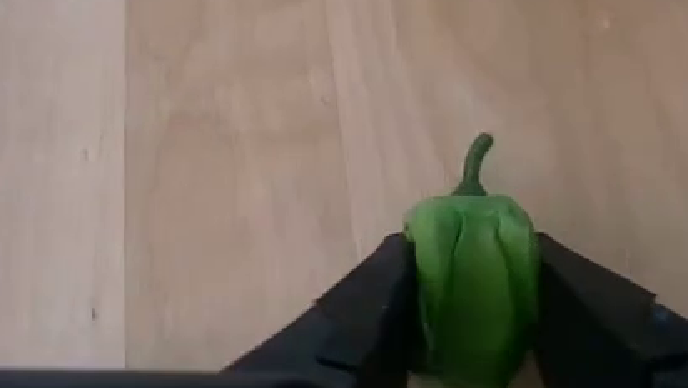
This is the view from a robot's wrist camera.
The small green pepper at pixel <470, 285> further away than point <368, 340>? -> yes
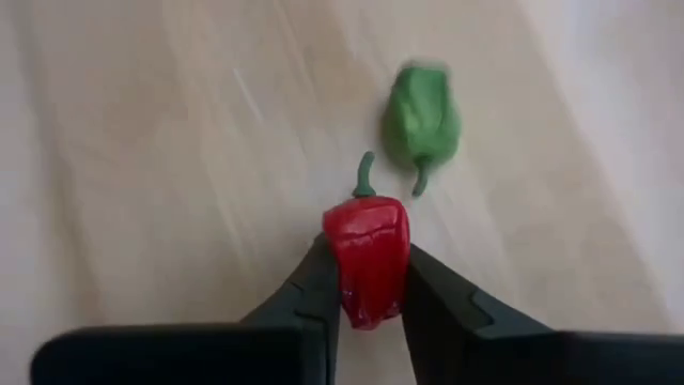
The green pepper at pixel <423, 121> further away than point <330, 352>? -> yes
